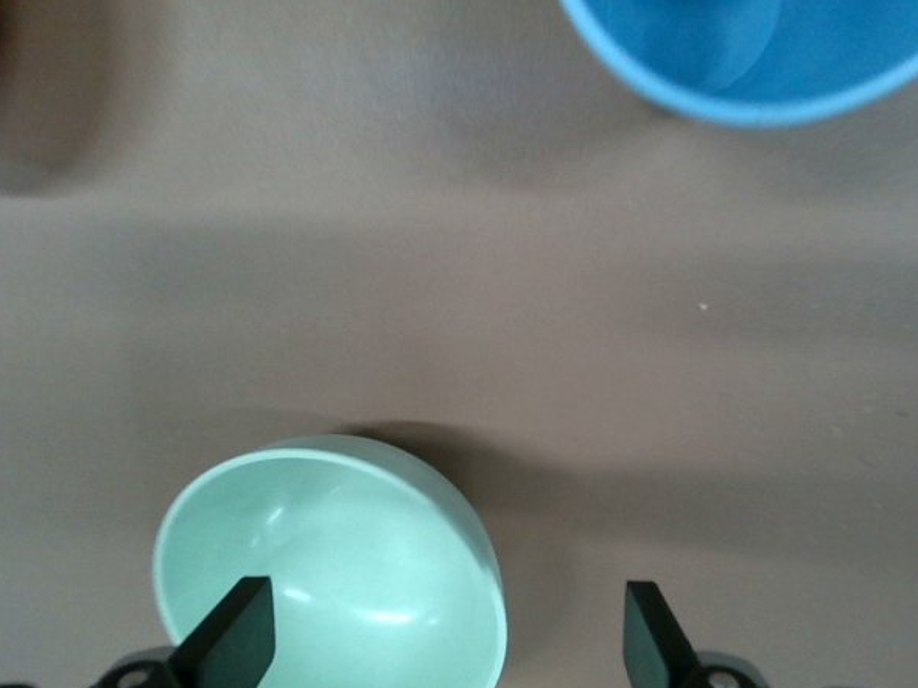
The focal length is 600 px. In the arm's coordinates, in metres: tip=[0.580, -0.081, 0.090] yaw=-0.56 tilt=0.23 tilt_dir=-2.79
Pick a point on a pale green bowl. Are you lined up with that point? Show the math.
Pale green bowl: at (377, 558)
Where the gripper would land: (497, 452)
Error right in the picture ≈ -0.055 m
Error up in the picture ≈ -0.055 m
Picture right, in the arm's axes = (cos(yaw), sin(yaw)) = (cos(-0.56), sin(-0.56)) = (0.847, -0.531)
Picture up, in the arm's axes = (-sin(yaw), cos(yaw)) = (0.531, 0.847)
Move = error right × picture right + error up × picture up = -0.055 × (0.847, -0.531) + (-0.055) × (0.531, 0.847) = (-0.076, -0.017) m
New position = tip + move = (0.580, -0.081) + (-0.076, -0.017) = (0.504, -0.098) m
Length of the move = √((-0.076)² + (-0.017)²) = 0.078 m
Lined up (within 0.02 m)? 0.078 ≥ 0.02, so no
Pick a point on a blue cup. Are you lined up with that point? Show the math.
Blue cup: at (733, 61)
Where the gripper would land: (497, 452)
Error right in the picture ≈ 0.080 m
Error up in the picture ≈ 0.144 m
Picture right, in the arm's axes = (cos(yaw), sin(yaw)) = (cos(-0.56), sin(-0.56)) = (0.847, -0.531)
Picture up, in the arm's axes = (-sin(yaw), cos(yaw)) = (0.531, 0.847)
Move = error right × picture right + error up × picture up = 0.080 × (0.847, -0.531) + 0.144 × (0.531, 0.847) = (0.144, 0.079) m
New position = tip + move = (0.580, -0.081) + (0.144, 0.079) = (0.724, -0.002) m
Length of the move = √(0.144² + 0.079²) = 0.164 m
Lined up (within 0.02 m)? 0.164 ≥ 0.02, so no
